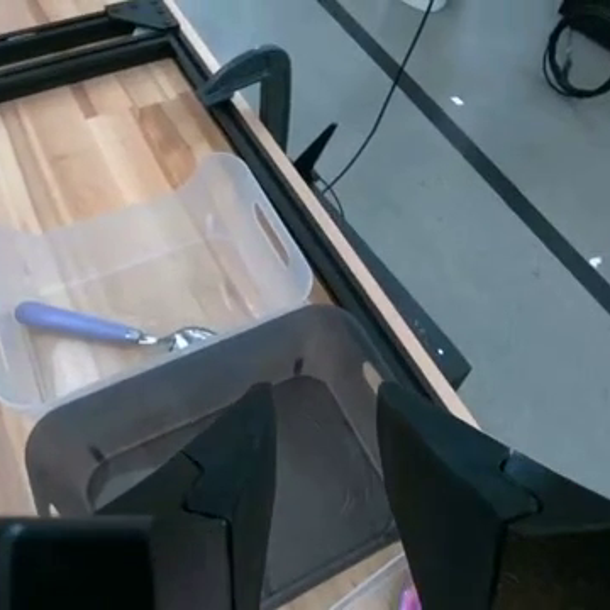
- Which half of the picture would contain the part of the dark grey plastic bin at (104, 439), left or right, after a flip that keeps the top and bottom edges where they are?
- Right.
- When the long handle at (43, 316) is dragged toward the photo's centre, which side of it leads, right or left?
- Right.
- Compared with the spot now at the image centre, does the long handle slip out of the picture earlier or later when the camera turns right?
- Earlier.
- To centre the dark grey plastic bin at (104, 439) in a zoomed-in view, which direction should the view window pan, right or left?
- Left.
